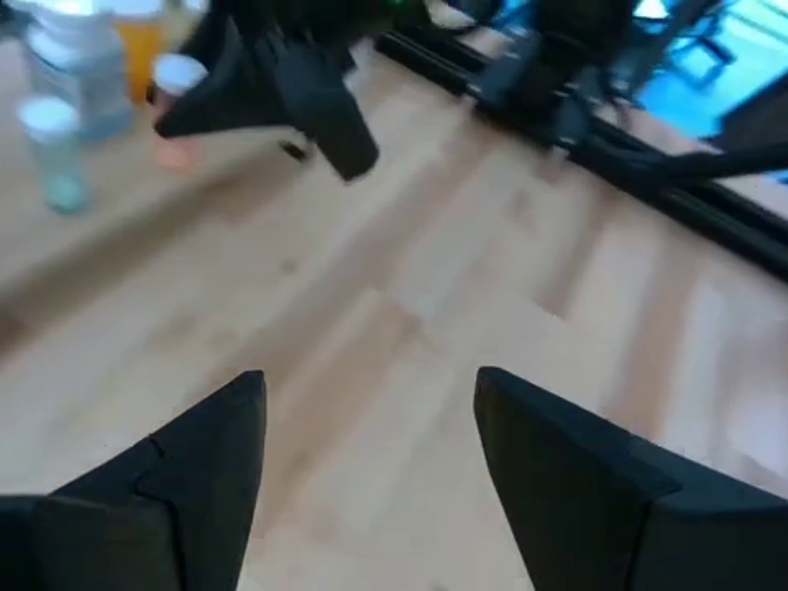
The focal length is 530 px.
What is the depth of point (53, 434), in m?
0.285
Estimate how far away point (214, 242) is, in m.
0.387
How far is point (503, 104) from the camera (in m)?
0.547
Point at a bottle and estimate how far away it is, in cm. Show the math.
Position in the image: (48, 117)
Edges: (42, 97), (80, 211)
Size in pixels = √((80 − 42)² + (211 − 97)²) = 120 px
Real size ≈ 6.7 cm
Depth = focal length × real size ÷ size in pixels = 530 × 6.7 ÷ 120 = 29.6 cm
